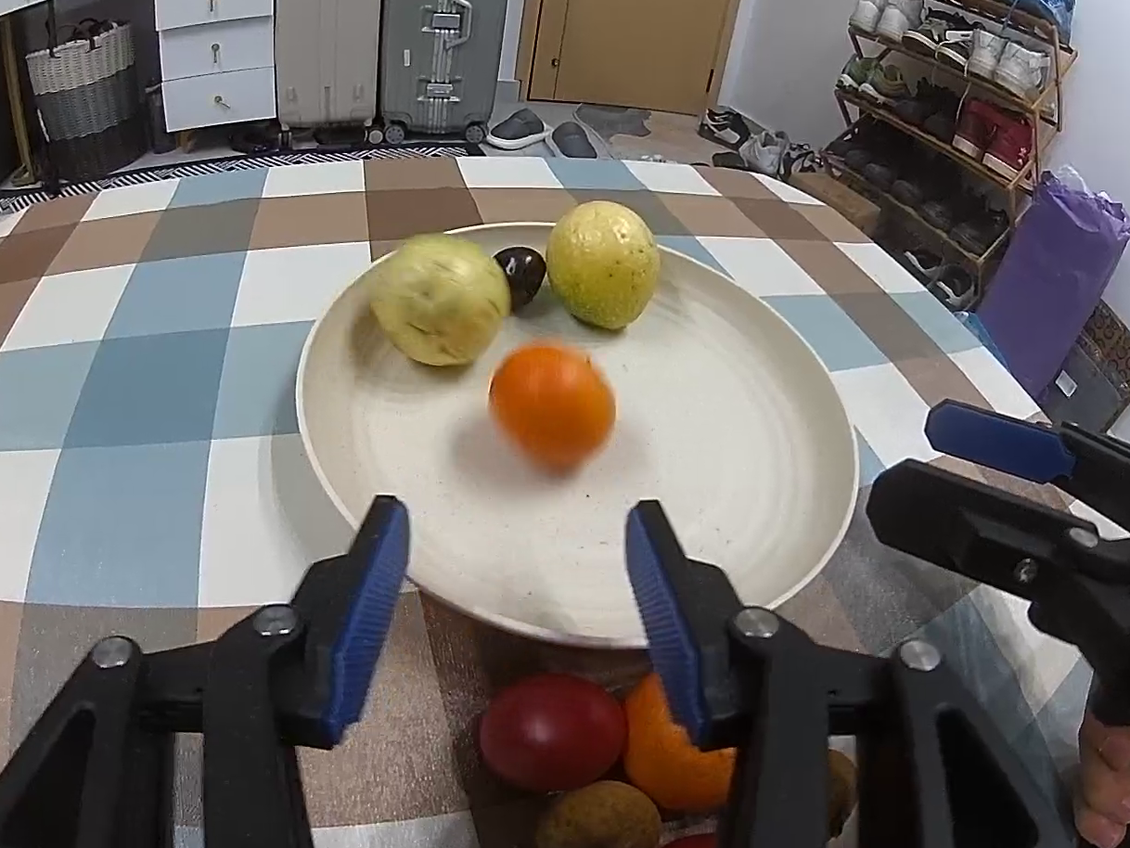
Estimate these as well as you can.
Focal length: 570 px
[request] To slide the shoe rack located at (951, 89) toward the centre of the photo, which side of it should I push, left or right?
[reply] Right
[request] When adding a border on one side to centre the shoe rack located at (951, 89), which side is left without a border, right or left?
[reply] Left
